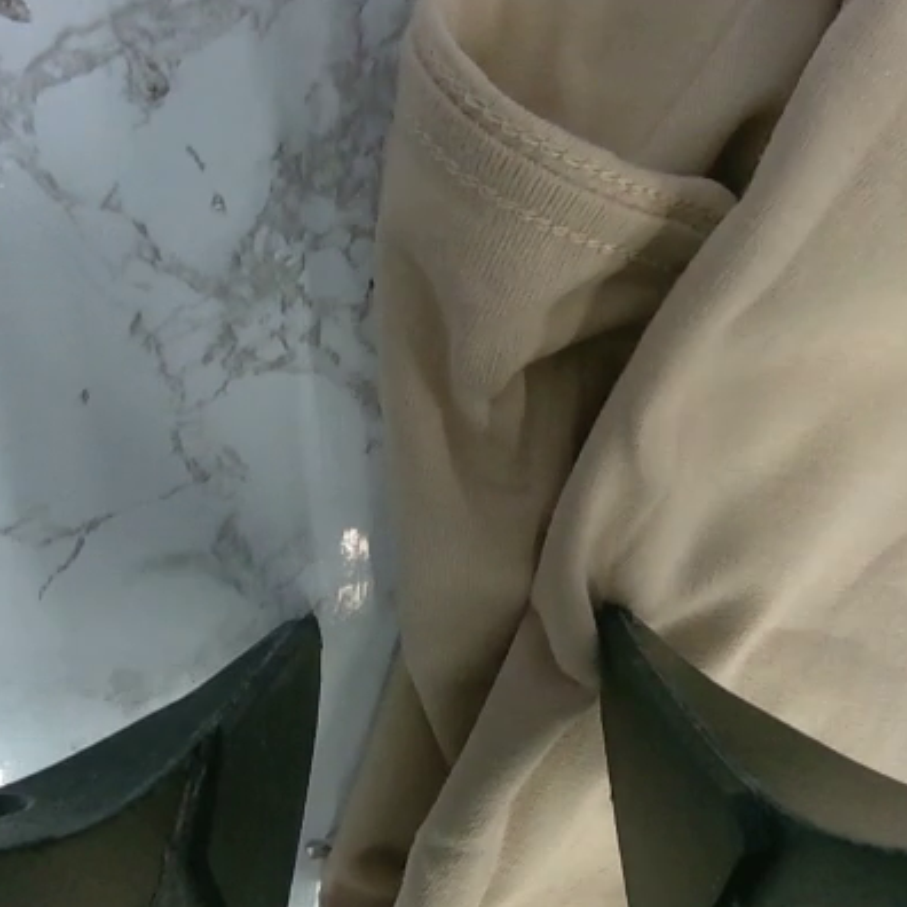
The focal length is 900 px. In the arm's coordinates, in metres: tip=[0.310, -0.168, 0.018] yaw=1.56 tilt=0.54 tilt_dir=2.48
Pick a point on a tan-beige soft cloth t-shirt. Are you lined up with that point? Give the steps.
Tan-beige soft cloth t-shirt: pixel (779, 278)
Where the gripper would land: (453, 633)
Gap right in the image ≈ 0.039 m
Gap up in the image ≈ 0.059 m
Image right, in the arm's axes = (cos(yaw), sin(yaw)) = (cos(1.56), sin(1.56)) = (0.011, 1.000)
Image up, in the arm's axes = (-sin(yaw), cos(yaw)) = (-1.000, 0.011)
Move = gap right · image right + gap up · image up = 0.039 · (0.011, 1.000) + 0.059 · (-1.000, 0.011) = (-0.059, 0.040) m
Target = tip + move = (0.310, -0.168) + (-0.059, 0.040) = (0.251, -0.128) m
Length of the move = √((-0.059)² + 0.040²) = 0.071 m
Lined up (within 0.02 m)? 0.071 ≥ 0.02, so no
